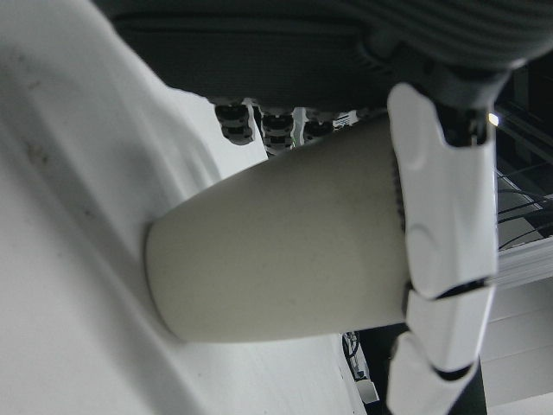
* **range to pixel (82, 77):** 14.5 centimeters
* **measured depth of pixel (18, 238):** 9.5 centimeters
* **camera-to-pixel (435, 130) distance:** 7.1 centimeters
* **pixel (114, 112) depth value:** 16.0 centimeters
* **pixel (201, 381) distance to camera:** 16.3 centimeters
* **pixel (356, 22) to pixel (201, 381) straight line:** 14.7 centimeters
